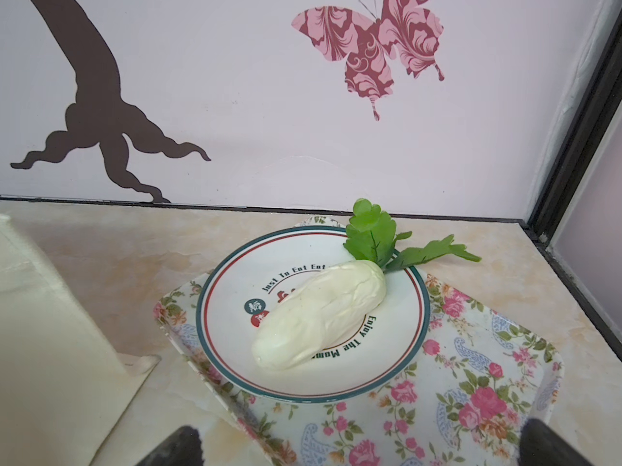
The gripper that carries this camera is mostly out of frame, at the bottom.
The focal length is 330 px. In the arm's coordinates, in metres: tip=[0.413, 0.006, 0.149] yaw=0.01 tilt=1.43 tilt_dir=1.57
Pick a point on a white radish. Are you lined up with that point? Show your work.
White radish: at (319, 321)
Spot straight below the gripper: below the image
Gap right in the image ~ -0.028 m
Gap up in the image ~ 0.127 m
Image right, in the arm's axes = (cos(yaw), sin(yaw)) = (cos(0.01), sin(0.01)) = (1.000, 0.010)
Image up, in the arm's axes = (-sin(yaw), cos(yaw)) = (-0.010, 1.000)
Move = gap right * image right + gap up * image up = -0.028 * (1.000, 0.010) + 0.127 * (-0.010, 1.000) = (-0.029, 0.127) m
New position = tip + move = (0.413, 0.006) + (-0.029, 0.127) = (0.384, 0.133) m
Length of the move = sqrt((-0.029)**2 + 0.127**2) = 0.130 m
Lined up (within 0.02 m)? 0.130 >= 0.02, so no
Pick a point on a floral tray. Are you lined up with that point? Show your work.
Floral tray: at (486, 406)
Spot straight below the gripper: below the image
Gap right in the image ~ 0.106 m
Gap up in the image ~ 0.099 m
Image right, in the arm's axes = (cos(yaw), sin(yaw)) = (cos(0.01), sin(0.01)) = (1.000, 0.010)
Image up, in the arm's axes = (-sin(yaw), cos(yaw)) = (-0.010, 1.000)
Move = gap right * image right + gap up * image up = 0.106 * (1.000, 0.010) + 0.099 * (-0.010, 1.000) = (0.105, 0.100) m
New position = tip + move = (0.413, 0.006) + (0.105, 0.100) = (0.518, 0.106) m
Length of the move = sqrt(0.105**2 + 0.100**2) = 0.145 m
Lined up (within 0.02 m)? 0.145 >= 0.02, so no
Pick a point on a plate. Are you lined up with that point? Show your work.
Plate: at (228, 341)
Spot straight below the gripper: below the image
Gap right in the image ~ -0.100 m
Gap up in the image ~ 0.129 m
Image right, in the arm's axes = (cos(yaw), sin(yaw)) = (cos(0.01), sin(0.01)) = (1.000, 0.010)
Image up, in the arm's axes = (-sin(yaw), cos(yaw)) = (-0.010, 1.000)
Move = gap right * image right + gap up * image up = -0.100 * (1.000, 0.010) + 0.129 * (-0.010, 1.000) = (-0.101, 0.128) m
New position = tip + move = (0.413, 0.006) + (-0.101, 0.128) = (0.312, 0.134) m
Length of the move = sqrt((-0.101)**2 + 0.128**2) = 0.163 m
Lined up (within 0.02 m)? 0.163 >= 0.02, so no
